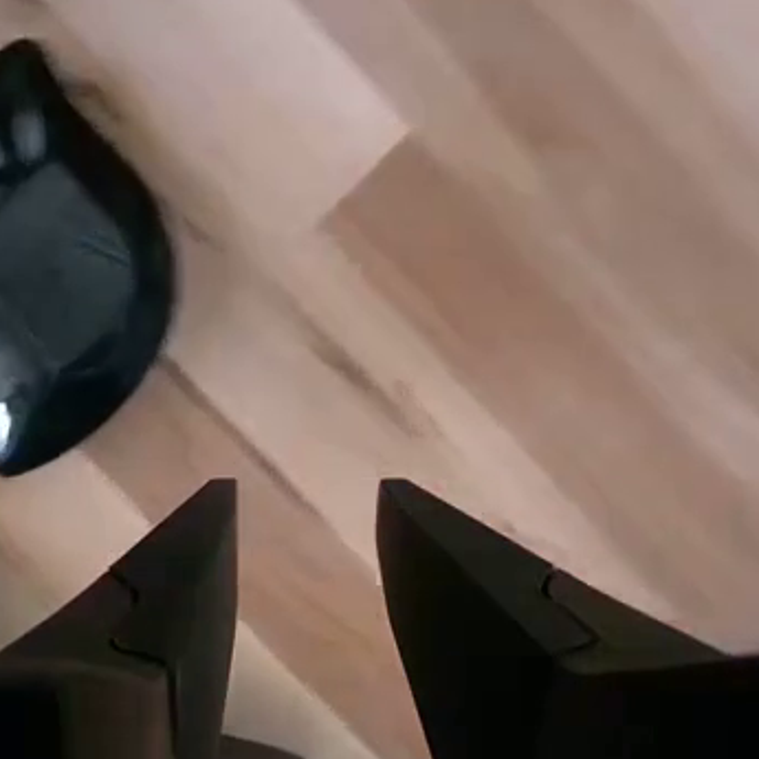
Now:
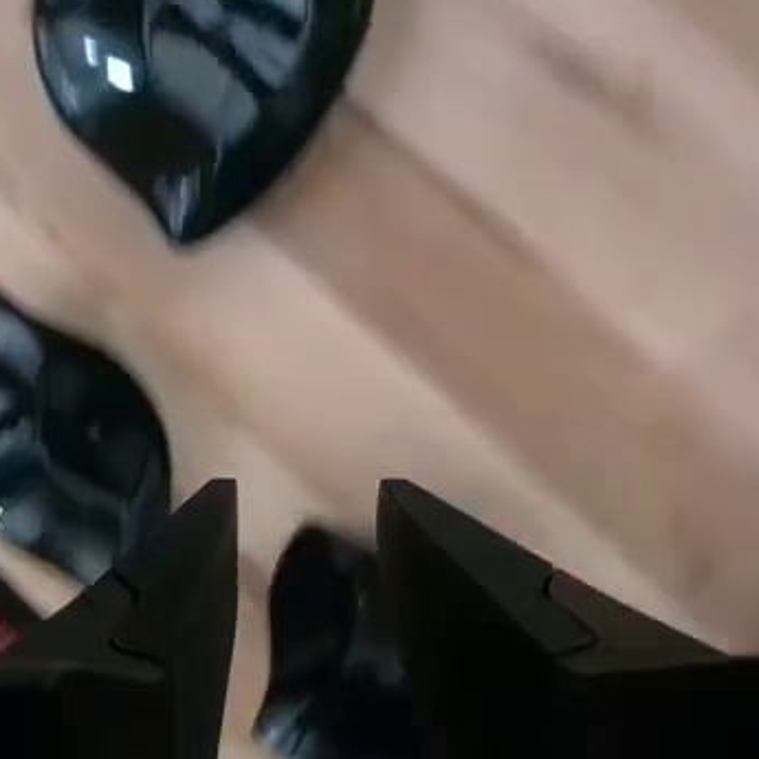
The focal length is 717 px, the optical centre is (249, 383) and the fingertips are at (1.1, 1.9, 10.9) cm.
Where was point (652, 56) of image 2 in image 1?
[410, 380]
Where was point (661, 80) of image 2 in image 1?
[416, 398]
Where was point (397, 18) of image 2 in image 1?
[207, 301]
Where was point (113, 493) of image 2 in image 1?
out of view
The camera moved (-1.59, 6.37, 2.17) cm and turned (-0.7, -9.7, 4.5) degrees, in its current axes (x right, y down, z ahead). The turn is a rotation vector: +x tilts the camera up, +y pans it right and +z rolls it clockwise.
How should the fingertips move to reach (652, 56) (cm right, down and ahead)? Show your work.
Match in image 1: (410, 380)
Lens distortion: small
Corrected for the turn = (410, 380) rotated by (0.7, 9.7, -4.5) degrees = (543, 353)
Shift in y = 353 - 56 = 297 px
Pixels from centre = 353 - 383 = -30 px
Depth = (focal length * move down - pixels from centre * move ahead) / shift = (717 * 6.37 - (-30) * 2.17) / 297 = (4567.29 - (-65.1)) / 297 = 4632.39 / 297 = 15.6 cm
Right of the camera ≈ 8.9 cm
Down from the camera ≈ -7.2 cm
From the fingertips = (right, down, depth) - fingertips = (8.9, -7.2, 15.6) - (1.1, 1.9, 10.9) = (7.8, -9.1, 4.7) cm
Would the fingertips close on that exact spot? no
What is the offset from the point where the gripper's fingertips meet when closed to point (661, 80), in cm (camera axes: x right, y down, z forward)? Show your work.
Match in image 1: (416, 398)
Lens distortion: small
Corrected for the turn = (416, 398) rotated by (0.7, 9.7, -4.5) degrees = (551, 371)
Shift in y = 371 - 80 = 291 px
Pixels from centre = 371 - 383 = -12 px
Depth = (focal length * move down - pixels from centre * move ahead) / shift = (717 * 6.37 - (-12) * 2.17) / 291 = (4567.29 - (-26.04)) / 291 = 4593.33 / 291 = 15.8 cm
Right of the camera ≈ 9.2 cm
Down from the camera ≈ -6.8 cm
From the fingertips = (right, down, depth) - fingertips = (9.2, -6.8, 15.8) - (1.1, 1.9, 10.9) = (8.1, -8.7, 4.9) cm
Would the fingertips close on that exact spot? no
